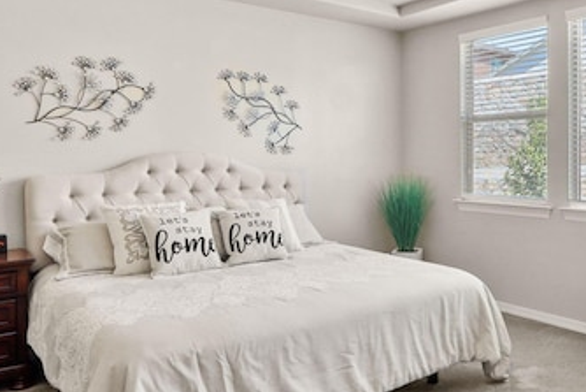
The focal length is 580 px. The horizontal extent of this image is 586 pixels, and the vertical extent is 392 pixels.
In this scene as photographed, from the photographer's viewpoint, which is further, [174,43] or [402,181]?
[402,181]

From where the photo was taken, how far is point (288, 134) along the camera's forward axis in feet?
16.0

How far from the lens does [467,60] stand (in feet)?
16.1

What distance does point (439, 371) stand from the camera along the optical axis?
132 inches

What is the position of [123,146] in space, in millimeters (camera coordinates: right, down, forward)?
(-1147, -350, 4165)

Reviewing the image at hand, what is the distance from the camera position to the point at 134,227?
353 centimetres

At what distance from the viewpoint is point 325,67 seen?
198 inches

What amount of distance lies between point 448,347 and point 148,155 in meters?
2.43

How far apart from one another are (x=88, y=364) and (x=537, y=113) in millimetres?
3560

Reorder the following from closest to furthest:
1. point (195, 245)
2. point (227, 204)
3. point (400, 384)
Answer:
point (400, 384) < point (195, 245) < point (227, 204)

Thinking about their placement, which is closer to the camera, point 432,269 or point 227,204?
point 432,269

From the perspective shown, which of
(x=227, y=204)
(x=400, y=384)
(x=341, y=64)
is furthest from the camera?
(x=341, y=64)

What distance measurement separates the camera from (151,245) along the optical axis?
3432 mm

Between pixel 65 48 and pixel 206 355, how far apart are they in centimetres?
248

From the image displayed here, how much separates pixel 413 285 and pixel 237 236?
3.88ft

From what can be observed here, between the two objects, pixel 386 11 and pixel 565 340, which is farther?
pixel 386 11

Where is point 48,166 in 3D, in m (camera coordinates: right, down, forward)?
(-1.54, -0.20, 3.94)

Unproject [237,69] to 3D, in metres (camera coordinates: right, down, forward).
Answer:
(-0.42, -1.00, 4.58)

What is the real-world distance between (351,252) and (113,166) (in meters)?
1.73

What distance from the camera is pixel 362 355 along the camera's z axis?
2762mm

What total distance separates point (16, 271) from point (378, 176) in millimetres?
3086

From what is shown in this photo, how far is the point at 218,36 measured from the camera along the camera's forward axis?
4468 millimetres

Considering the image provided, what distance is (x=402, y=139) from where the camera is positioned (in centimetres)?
559
